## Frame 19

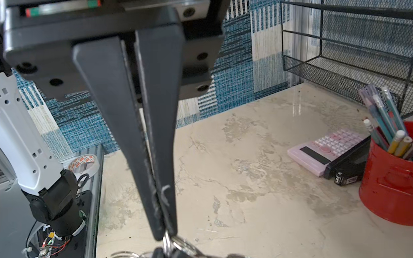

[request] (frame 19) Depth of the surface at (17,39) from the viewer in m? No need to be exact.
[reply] Depth: 0.08 m.
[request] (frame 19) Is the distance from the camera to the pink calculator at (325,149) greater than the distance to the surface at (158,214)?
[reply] Yes.
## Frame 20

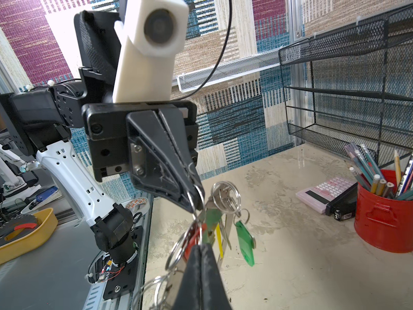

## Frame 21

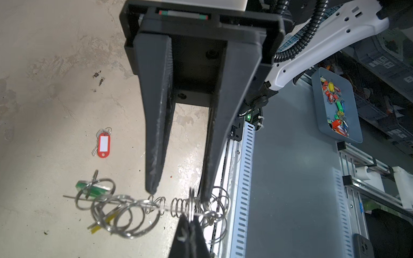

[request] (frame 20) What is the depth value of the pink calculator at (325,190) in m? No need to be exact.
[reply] Close to 0.49 m.
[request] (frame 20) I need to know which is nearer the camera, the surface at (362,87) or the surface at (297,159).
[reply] The closer one is the surface at (362,87).
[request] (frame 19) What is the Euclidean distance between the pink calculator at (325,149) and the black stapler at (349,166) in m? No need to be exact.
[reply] Looks like 0.07 m.
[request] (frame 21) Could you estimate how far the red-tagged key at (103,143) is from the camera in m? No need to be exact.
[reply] It's roughly 0.35 m from the lens.
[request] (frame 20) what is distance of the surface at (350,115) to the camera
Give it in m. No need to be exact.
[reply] That's 0.59 m.
